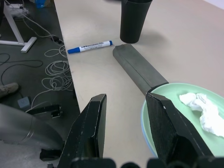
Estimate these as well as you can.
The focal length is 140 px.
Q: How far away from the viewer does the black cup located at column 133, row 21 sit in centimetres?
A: 32.3 cm.
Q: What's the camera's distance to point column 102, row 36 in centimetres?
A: 37.7 cm.
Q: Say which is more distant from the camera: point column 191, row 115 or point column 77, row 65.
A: Point column 77, row 65.
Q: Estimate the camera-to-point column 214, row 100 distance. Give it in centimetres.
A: 24.6 cm.
